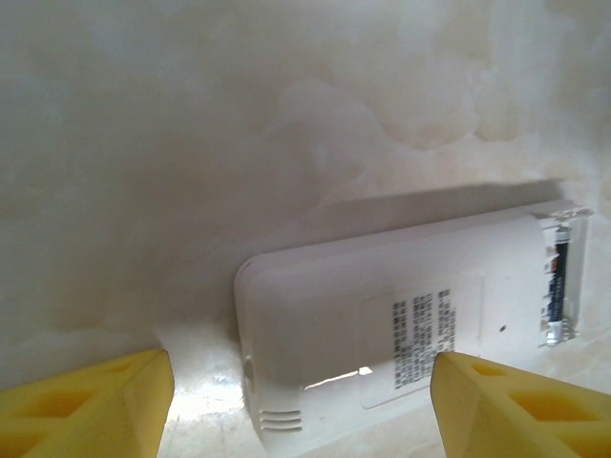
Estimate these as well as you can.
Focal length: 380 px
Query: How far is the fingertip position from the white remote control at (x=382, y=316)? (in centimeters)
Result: 2.4 cm
